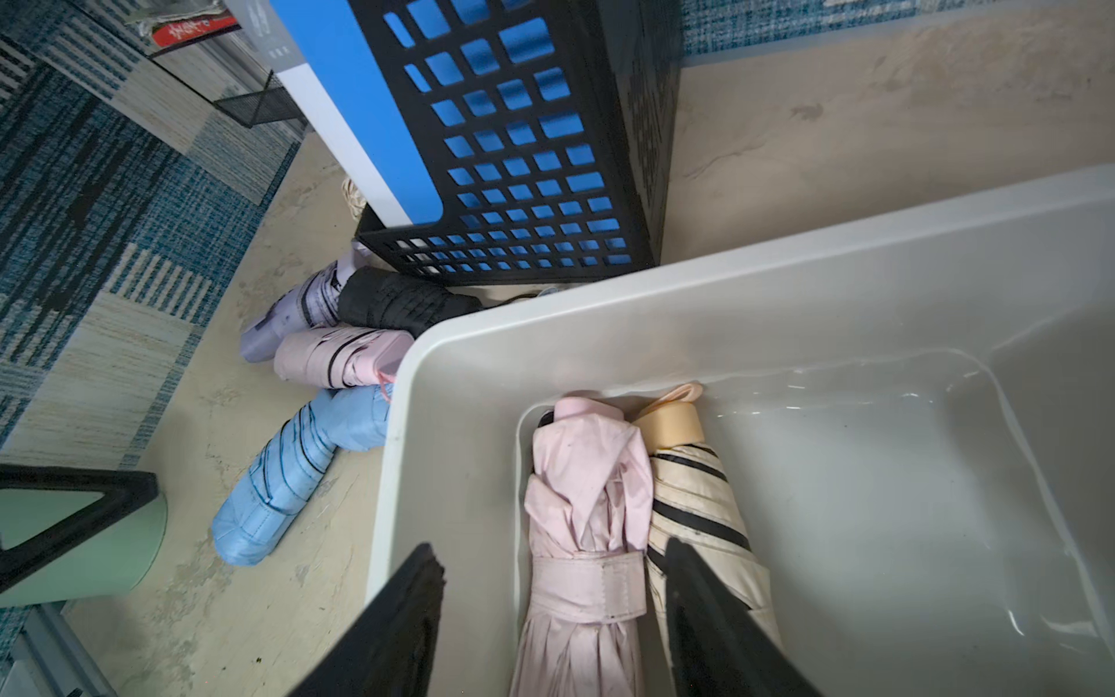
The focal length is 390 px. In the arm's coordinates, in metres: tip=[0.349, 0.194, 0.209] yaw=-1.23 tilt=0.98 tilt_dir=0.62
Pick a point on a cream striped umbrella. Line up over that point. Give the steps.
Cream striped umbrella: pixel (700, 500)
Spot straight below the gripper: (653, 560)
Gap right in the image: about 0.030 m
Gap up in the image: about 0.028 m
Image right, in the arm's axes = (cos(yaw), sin(yaw)) = (cos(-1.23), sin(-1.23)) = (0.334, -0.942)
Image up, in the arm's axes = (-sin(yaw), cos(yaw)) = (0.942, 0.334)
Move = gap right * image right + gap up * image up = 0.030 * (0.334, -0.942) + 0.028 * (0.942, 0.334) = (0.036, -0.019) m
Goal = tip + move = (0.349, 0.194) + (0.036, -0.019) = (0.385, 0.175) m
Length of the move = sqrt(0.036^2 + (-0.019)^2) = 0.041 m
Already lined up (within 0.02 m)? 0.041 >= 0.02, so no
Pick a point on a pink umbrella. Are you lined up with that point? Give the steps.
Pink umbrella: pixel (588, 483)
Spot straight below the gripper: (653, 560)
Gap right in the image: about -0.028 m
Gap up in the image: about 0.035 m
Image right, in the arm's axes = (cos(yaw), sin(yaw)) = (cos(-1.23), sin(-1.23)) = (0.334, -0.942)
Image up, in the arm's axes = (-sin(yaw), cos(yaw)) = (0.942, 0.334)
Move = gap right * image right + gap up * image up = -0.028 * (0.334, -0.942) + 0.035 * (0.942, 0.334) = (0.024, 0.038) m
Goal = tip + move = (0.349, 0.194) + (0.024, 0.038) = (0.373, 0.232) m
Length of the move = sqrt(0.024^2 + 0.038^2) = 0.045 m
Lined up (within 0.02 m)? 0.045 >= 0.02, so no
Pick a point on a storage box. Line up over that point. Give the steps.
Storage box: pixel (724, 283)
Spot straight below the gripper: (653, 560)
Gap right in the image: about 0.054 m
Gap up in the image: about 0.095 m
Image right, in the arm's axes = (cos(yaw), sin(yaw)) = (cos(-1.23), sin(-1.23)) = (0.334, -0.942)
Image up, in the arm's axes = (-sin(yaw), cos(yaw)) = (0.942, 0.334)
Move = gap right * image right + gap up * image up = 0.054 * (0.334, -0.942) + 0.095 * (0.942, 0.334) = (0.108, -0.019) m
Goal = tip + move = (0.349, 0.194) + (0.108, -0.019) = (0.457, 0.175) m
Length of the move = sqrt(0.108^2 + (-0.019)^2) = 0.110 m
Already lined up (within 0.02 m)? 0.110 >= 0.02, so no
